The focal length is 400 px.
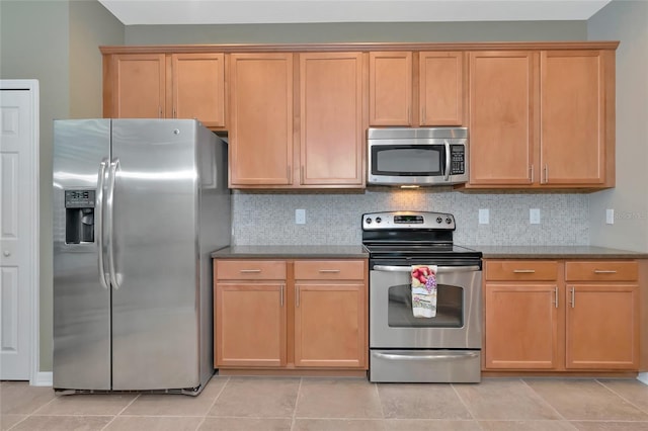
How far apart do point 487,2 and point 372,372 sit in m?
2.92

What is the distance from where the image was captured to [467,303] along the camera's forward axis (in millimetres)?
2746

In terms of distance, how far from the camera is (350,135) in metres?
3.08

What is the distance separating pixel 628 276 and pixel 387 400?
6.05 feet

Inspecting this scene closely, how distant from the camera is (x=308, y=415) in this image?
233 cm

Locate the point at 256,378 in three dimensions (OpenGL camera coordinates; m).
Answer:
(-0.48, -1.16, -2.84)

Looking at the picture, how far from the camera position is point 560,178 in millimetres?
3039

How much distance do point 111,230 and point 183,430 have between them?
1250 mm

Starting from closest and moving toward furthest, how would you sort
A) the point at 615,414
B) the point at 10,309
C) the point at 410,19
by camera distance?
the point at 615,414 → the point at 10,309 → the point at 410,19

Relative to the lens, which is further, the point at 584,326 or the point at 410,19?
the point at 410,19

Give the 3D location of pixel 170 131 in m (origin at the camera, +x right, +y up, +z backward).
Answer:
(-0.97, 0.53, -2.51)

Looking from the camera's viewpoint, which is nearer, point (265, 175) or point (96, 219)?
point (96, 219)

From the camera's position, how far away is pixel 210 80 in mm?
3111

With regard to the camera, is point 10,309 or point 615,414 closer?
point 615,414

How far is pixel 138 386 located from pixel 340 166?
2.04 m

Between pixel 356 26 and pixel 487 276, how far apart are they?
2294mm

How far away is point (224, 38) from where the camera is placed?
3.43 m

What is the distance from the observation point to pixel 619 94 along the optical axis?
2.99 meters

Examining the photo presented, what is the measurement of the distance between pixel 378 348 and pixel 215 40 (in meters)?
2.84

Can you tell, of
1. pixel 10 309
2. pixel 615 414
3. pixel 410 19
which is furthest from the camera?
pixel 410 19

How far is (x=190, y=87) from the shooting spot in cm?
312

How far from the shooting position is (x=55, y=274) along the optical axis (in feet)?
8.29

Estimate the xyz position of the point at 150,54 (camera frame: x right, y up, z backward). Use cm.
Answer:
(-136, 126, -312)
